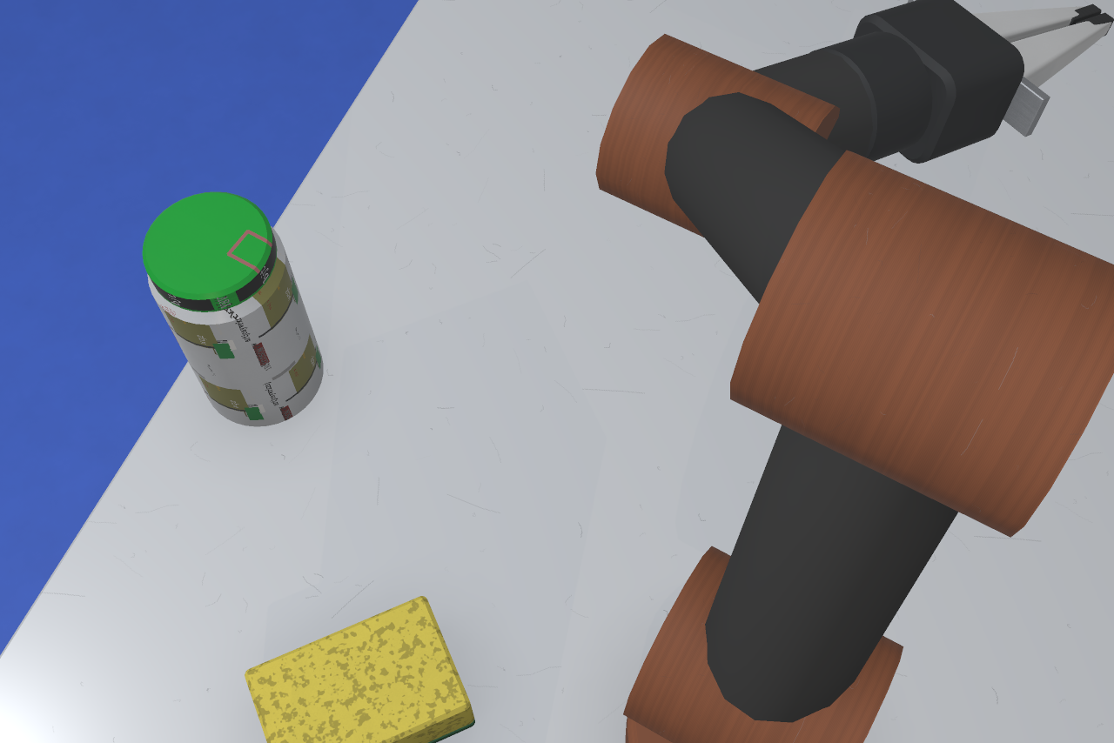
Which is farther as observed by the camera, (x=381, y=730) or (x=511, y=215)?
(x=511, y=215)

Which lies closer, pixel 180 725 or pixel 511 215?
pixel 180 725

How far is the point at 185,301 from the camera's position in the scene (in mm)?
603

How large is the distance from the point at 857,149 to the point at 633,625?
25.9 centimetres

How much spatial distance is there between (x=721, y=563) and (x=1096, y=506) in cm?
26.9

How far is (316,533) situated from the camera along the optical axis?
68.9 cm

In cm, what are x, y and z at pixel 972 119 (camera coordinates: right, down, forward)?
(20.8, -12.6, 66.1)

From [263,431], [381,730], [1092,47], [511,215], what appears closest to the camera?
[381,730]

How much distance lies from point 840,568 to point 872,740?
26.1cm

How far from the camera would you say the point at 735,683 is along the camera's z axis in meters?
0.490

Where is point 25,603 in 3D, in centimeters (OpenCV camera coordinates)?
(-65.8, 28.7, 163.3)

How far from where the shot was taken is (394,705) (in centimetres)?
60.9

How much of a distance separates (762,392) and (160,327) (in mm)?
1578

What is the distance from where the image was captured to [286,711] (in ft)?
1.996

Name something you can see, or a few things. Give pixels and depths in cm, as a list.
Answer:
- jar [234,307]: 61.5 cm

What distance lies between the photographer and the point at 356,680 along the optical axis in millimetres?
615

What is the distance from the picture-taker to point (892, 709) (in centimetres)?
64.3

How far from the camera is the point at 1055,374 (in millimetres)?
325
